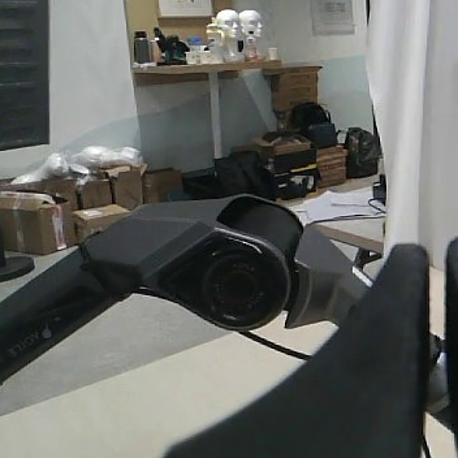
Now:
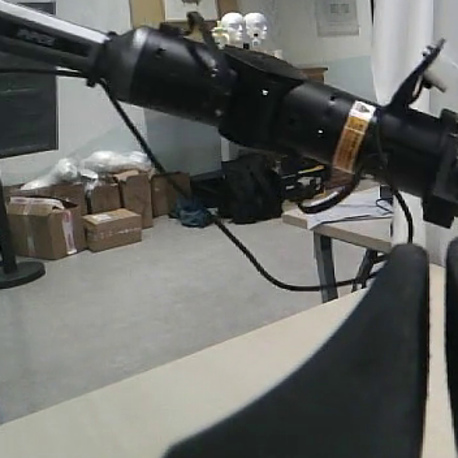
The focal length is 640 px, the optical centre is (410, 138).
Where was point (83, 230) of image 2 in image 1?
[74, 226]
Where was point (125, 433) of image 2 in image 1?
[113, 431]
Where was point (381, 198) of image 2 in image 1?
[374, 198]
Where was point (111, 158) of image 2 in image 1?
[102, 153]
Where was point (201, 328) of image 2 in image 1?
[190, 326]
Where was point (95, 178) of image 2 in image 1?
[86, 174]
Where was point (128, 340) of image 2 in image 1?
[117, 337]
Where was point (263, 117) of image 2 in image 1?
moved
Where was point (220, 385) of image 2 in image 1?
[209, 384]
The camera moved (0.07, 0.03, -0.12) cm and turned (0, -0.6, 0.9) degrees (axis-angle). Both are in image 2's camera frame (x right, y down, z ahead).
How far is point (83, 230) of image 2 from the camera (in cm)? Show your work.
Match in image 1: (74, 226)
Lens distortion: small
Without the rotation = (74, 226) rotated by (0, 0.6, -0.9) degrees = (84, 231)
Disparity in x = 84 - 83 = 1 px, too small to triangulate
Depth by eye: about 393.6 cm
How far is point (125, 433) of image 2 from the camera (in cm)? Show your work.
Match in image 1: (113, 431)
Lens distortion: small
Without the rotation = (113, 431) rotated by (0, 0.6, -0.9) degrees = (126, 434)
Disparity in x = 126 - 125 = 1 px, too small to triangulate
Depth by eye: about 74.0 cm
